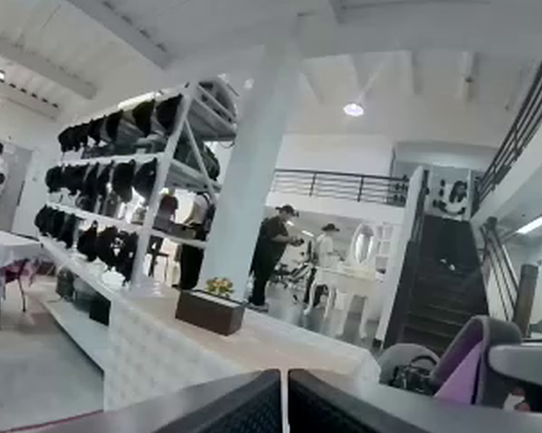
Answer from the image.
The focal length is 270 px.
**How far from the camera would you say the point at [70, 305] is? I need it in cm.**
207.4 centimetres

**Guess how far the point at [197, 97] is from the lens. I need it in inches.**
63.0 inches

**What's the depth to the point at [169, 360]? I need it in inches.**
27.3 inches

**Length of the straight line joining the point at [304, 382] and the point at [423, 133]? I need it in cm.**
661.5 centimetres

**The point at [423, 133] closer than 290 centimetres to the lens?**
no

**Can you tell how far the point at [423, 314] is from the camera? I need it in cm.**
299.3 centimetres

